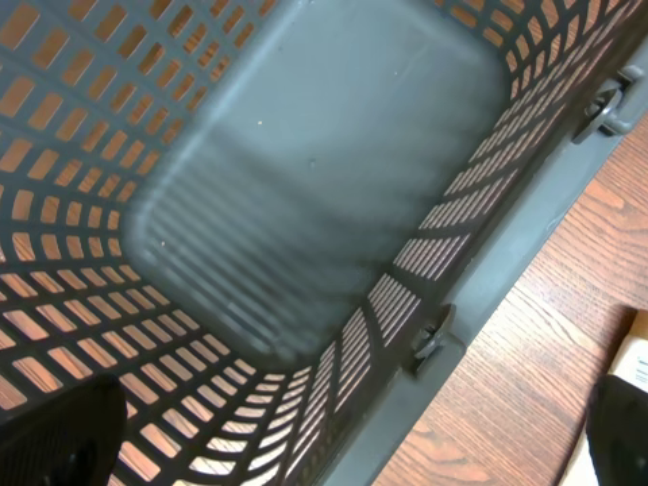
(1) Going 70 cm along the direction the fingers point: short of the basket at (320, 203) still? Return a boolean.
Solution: False
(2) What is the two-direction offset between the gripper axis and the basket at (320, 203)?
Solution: 2.9 cm to the left and 7.4 cm down
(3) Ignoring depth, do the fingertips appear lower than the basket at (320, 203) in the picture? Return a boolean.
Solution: True
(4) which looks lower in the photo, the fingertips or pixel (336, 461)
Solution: Pixel (336, 461)
